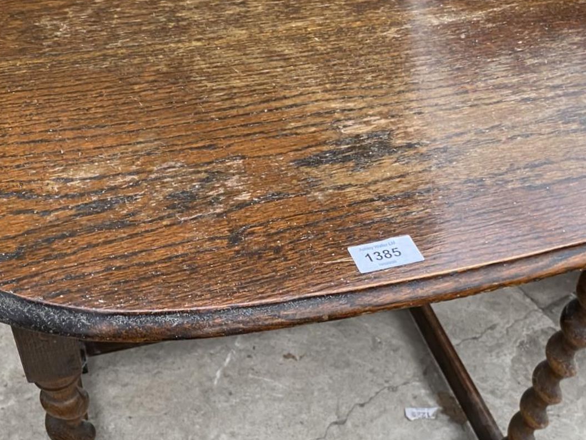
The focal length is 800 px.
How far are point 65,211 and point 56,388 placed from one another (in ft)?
0.58

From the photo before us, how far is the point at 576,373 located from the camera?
4.16 ft

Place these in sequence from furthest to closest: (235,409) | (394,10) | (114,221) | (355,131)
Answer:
(235,409)
(394,10)
(355,131)
(114,221)

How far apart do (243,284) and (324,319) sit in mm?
70

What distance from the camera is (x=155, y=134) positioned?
74 cm

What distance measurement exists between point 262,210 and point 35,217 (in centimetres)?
19

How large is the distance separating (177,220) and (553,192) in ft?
1.09

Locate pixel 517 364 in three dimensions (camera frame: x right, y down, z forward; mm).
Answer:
(377, 243, 1338)

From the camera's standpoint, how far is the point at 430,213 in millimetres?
689

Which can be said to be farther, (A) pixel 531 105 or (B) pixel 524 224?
(A) pixel 531 105

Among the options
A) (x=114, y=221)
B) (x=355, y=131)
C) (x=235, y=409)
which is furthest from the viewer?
(x=235, y=409)

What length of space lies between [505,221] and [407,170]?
0.10 m

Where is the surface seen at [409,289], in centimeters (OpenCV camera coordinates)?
(9, 6, 64)

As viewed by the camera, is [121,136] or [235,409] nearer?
[121,136]

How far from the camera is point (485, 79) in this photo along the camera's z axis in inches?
33.0

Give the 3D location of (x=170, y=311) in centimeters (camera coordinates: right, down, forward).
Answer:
(-9, 7, 59)

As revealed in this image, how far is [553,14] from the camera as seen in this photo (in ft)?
3.10

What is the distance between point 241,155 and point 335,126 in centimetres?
10

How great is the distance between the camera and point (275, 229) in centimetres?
66

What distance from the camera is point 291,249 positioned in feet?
2.12

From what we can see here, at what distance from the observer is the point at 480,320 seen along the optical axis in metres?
1.40

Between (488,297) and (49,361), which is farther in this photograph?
(488,297)

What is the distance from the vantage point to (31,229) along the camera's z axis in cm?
63
